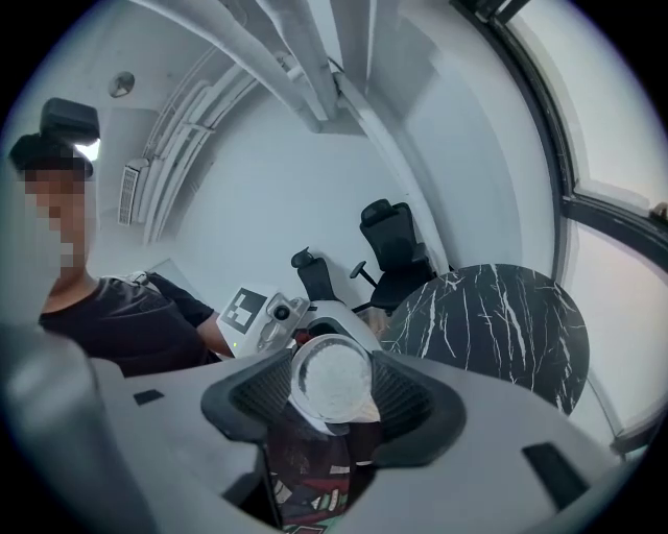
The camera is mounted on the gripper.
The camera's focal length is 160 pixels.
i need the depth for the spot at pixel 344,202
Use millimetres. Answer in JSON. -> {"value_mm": 1403}
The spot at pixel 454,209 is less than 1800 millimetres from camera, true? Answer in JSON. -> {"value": true}
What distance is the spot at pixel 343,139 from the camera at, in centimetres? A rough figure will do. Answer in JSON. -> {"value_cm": 114}
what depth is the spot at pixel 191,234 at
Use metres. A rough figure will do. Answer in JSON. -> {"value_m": 1.82}
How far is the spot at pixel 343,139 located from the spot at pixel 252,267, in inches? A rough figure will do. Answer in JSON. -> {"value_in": 70}
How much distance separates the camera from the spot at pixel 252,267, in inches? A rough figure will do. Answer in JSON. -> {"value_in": 75}
